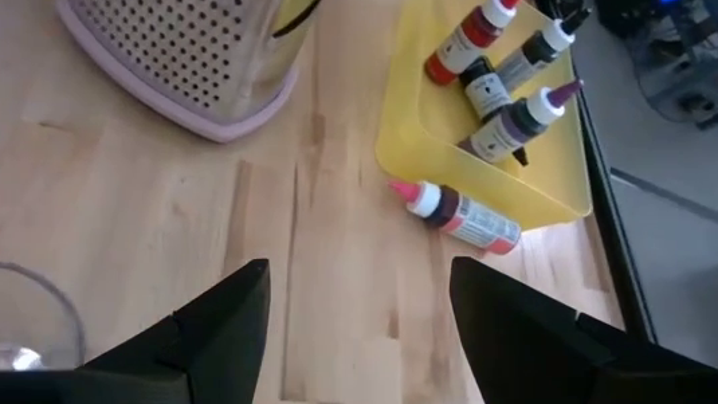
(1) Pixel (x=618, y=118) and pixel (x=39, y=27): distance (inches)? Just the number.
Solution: 117.2
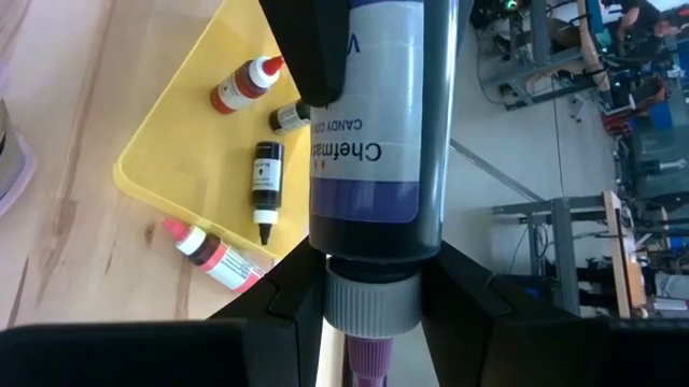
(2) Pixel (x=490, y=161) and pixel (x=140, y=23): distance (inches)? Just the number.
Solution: 118.2
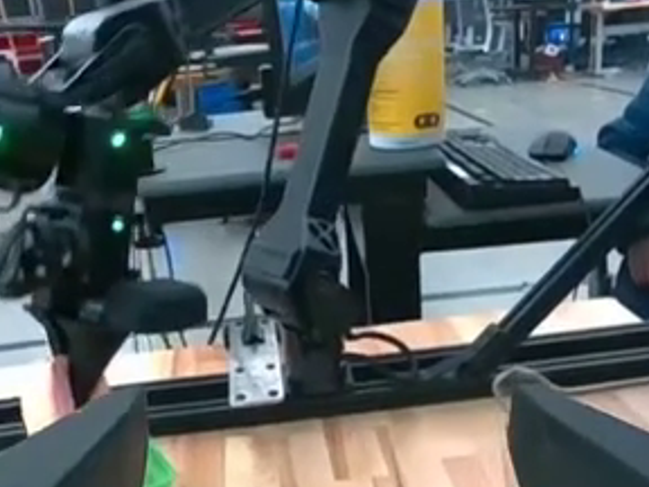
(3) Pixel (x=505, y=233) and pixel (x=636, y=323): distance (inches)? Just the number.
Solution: 11.3
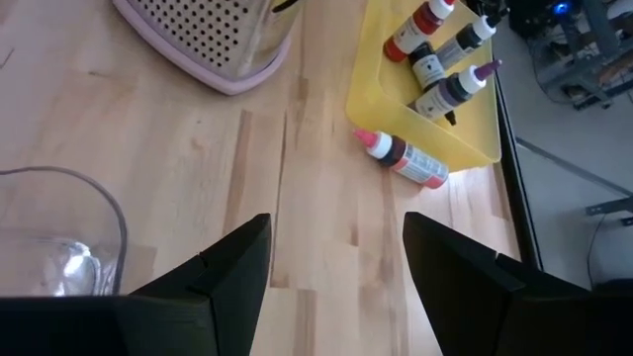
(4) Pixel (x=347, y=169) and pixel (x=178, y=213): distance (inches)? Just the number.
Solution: 6.8
